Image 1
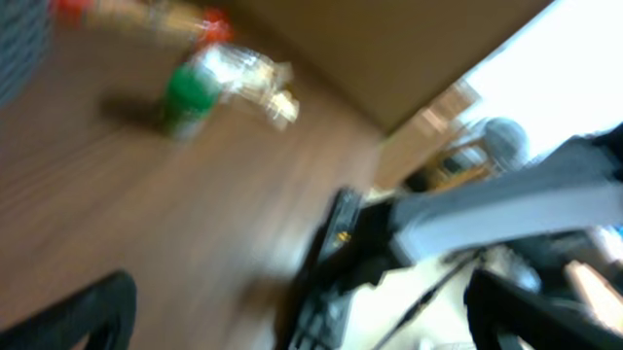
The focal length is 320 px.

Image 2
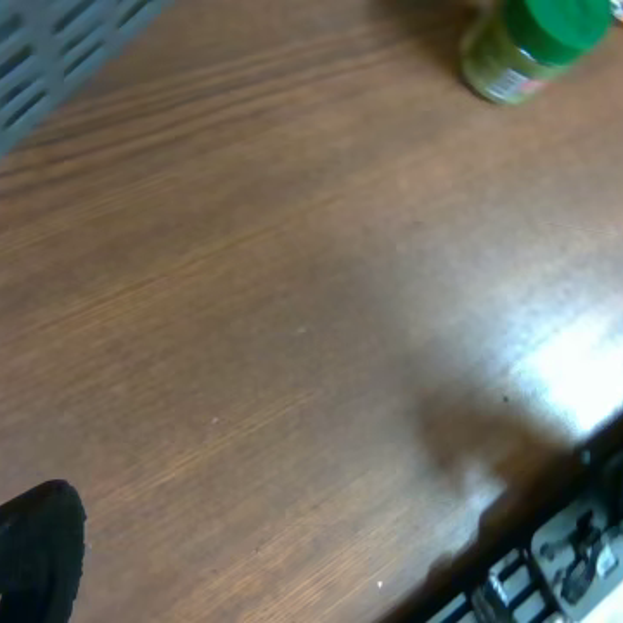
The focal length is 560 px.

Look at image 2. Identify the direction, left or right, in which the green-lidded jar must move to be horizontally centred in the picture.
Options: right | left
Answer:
left
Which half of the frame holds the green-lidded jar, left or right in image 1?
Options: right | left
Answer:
left
